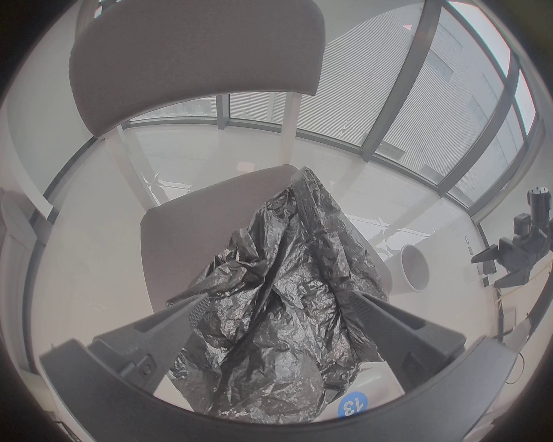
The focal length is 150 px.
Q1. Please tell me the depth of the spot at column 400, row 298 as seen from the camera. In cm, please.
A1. 64.6cm

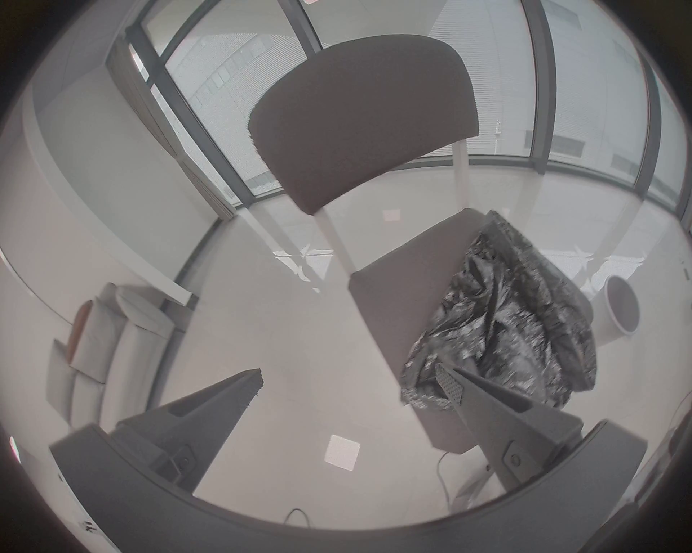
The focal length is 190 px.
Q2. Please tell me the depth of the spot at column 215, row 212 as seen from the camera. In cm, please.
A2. 201.0cm

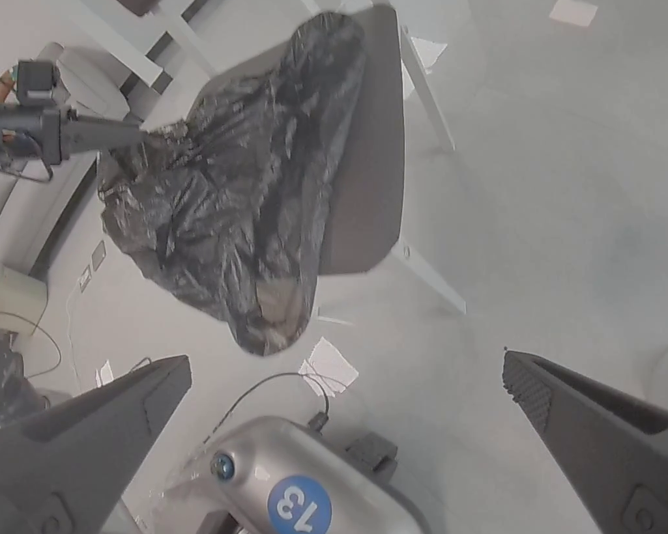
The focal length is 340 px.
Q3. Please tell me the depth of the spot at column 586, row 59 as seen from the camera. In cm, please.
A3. 57.0cm

